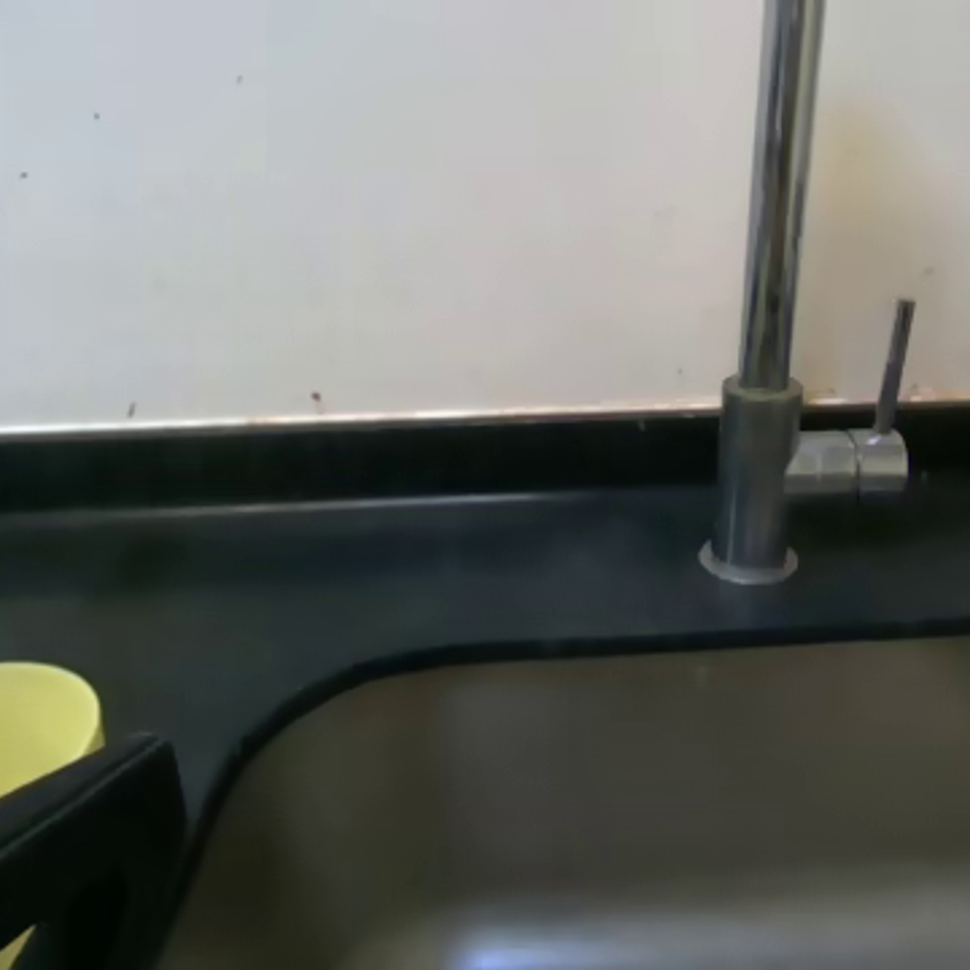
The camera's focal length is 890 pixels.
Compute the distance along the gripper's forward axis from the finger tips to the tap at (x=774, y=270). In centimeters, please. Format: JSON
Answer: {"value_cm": 30.4}
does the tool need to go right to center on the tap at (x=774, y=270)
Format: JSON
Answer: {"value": true}
